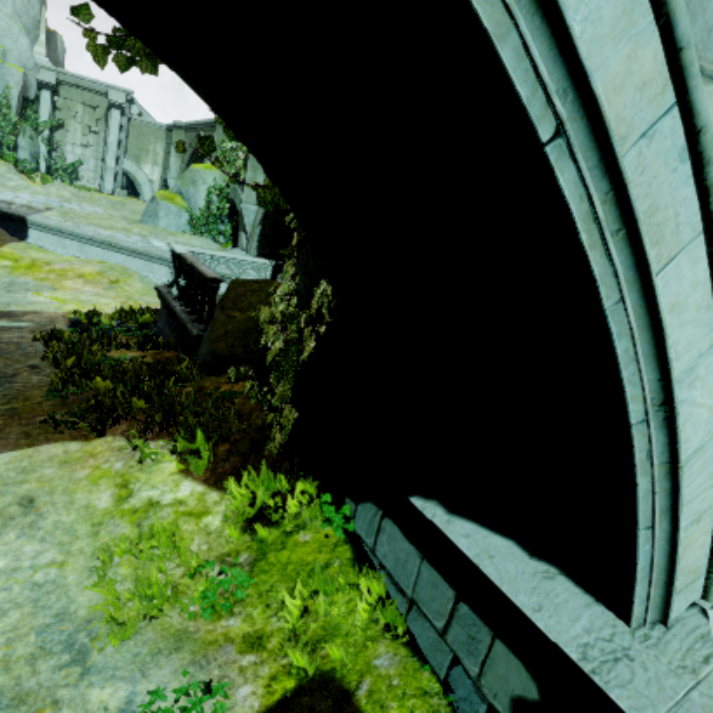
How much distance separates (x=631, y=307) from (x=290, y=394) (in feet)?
15.5

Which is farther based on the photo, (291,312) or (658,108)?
(291,312)

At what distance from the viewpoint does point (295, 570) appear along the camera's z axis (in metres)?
5.16

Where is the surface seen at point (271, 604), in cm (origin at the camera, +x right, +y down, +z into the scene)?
(-74, 217, 488)

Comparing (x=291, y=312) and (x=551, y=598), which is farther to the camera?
(x=291, y=312)

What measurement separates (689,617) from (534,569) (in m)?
0.92

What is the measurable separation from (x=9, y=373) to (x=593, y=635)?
29.1 feet

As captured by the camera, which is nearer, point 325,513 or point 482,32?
point 482,32

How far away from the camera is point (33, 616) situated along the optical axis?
4667mm

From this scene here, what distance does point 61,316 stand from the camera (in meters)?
12.7

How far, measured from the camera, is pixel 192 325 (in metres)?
9.73

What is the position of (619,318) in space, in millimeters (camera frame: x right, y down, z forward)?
(1042, -150, 2165)

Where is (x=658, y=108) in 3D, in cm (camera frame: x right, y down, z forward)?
(97, -79, 176)

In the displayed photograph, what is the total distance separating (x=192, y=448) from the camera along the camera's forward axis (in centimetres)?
620

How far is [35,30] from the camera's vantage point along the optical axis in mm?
31020

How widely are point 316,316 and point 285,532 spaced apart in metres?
2.30

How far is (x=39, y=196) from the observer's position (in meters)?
25.9

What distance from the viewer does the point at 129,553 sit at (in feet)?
17.3

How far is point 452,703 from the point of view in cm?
408

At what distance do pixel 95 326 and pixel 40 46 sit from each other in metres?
27.7

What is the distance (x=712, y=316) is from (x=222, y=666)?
4182mm

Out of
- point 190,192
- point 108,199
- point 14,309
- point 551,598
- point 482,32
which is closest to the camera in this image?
point 482,32

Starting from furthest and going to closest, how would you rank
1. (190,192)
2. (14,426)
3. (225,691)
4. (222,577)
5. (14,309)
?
(190,192), (14,309), (14,426), (222,577), (225,691)
